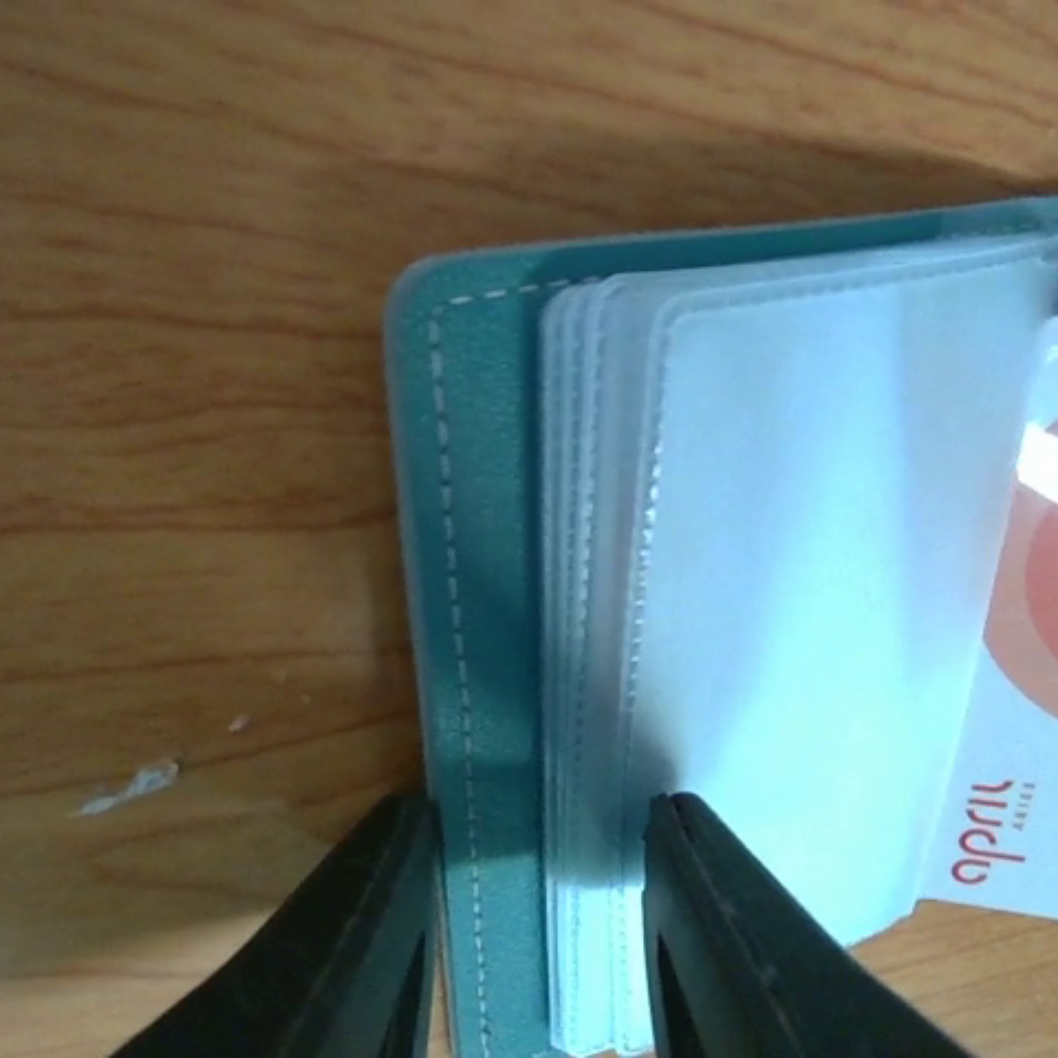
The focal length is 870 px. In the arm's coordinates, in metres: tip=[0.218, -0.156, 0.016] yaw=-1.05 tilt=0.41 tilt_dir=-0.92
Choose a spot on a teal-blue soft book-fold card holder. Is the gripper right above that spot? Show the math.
Teal-blue soft book-fold card holder: pixel (466, 309)
Spot straight below the gripper: (536, 847)
Offset right in the picture ≈ -0.007 m
Offset up in the picture ≈ 0.058 m
Picture right, in the arm's axes = (cos(yaw), sin(yaw)) = (cos(-1.05), sin(-1.05)) = (0.498, -0.867)
Picture up, in the arm's axes = (-sin(yaw), cos(yaw)) = (0.867, 0.498)
Move = offset right × picture right + offset up × picture up = -0.007 × (0.498, -0.867) + 0.058 × (0.867, 0.498) = (0.047, 0.035) m
Target = tip + move = (0.218, -0.156) + (0.047, 0.035) = (0.265, -0.121) m
Distance to move = √(0.047² + 0.035²) = 0.059 m
Lined up (within 0.02 m)? 0.059 ≥ 0.02, so no
